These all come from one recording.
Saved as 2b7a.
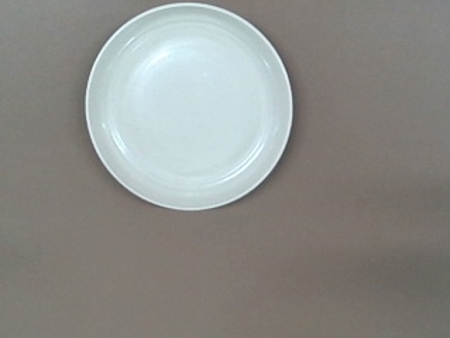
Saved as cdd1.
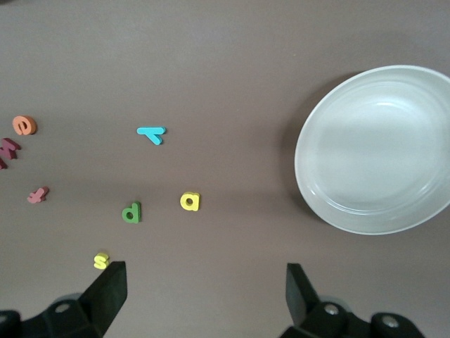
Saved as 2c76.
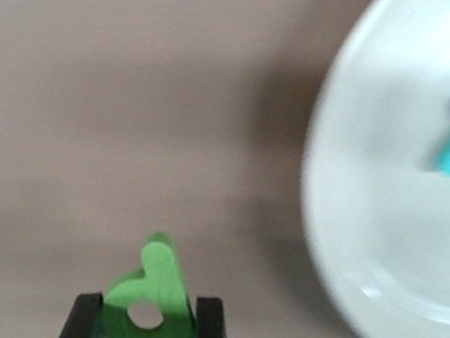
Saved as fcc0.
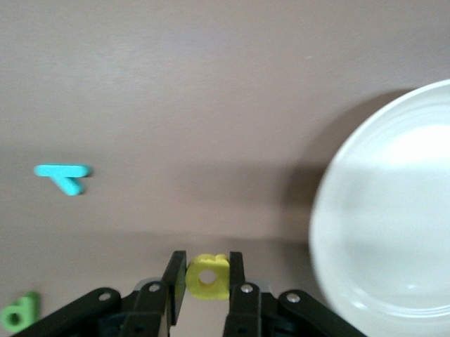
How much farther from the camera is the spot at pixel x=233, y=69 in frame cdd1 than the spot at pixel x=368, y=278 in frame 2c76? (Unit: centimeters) 7.9 centimetres.
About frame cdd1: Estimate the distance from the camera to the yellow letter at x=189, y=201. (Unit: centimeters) 37.7 centimetres.
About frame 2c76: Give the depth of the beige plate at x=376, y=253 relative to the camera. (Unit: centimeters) 23.8 centimetres.
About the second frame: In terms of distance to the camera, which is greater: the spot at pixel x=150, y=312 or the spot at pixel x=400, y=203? The spot at pixel x=150, y=312.
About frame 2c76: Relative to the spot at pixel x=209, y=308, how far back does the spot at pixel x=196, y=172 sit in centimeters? 7.5 centimetres.
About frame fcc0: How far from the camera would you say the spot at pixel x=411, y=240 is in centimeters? 20.4 centimetres.
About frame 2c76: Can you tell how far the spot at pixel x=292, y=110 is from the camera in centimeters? 22.2 centimetres.
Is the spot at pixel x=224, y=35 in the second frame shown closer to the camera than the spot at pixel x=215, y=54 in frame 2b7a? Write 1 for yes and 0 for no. 1
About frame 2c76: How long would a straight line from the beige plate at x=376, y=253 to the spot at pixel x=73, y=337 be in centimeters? 14.1 centimetres.
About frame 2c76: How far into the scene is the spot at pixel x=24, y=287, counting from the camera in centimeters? 23.5 centimetres.
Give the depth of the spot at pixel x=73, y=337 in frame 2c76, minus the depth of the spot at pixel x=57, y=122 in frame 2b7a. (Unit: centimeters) -41.8 centimetres.
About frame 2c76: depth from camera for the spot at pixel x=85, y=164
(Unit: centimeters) 22.0 centimetres.
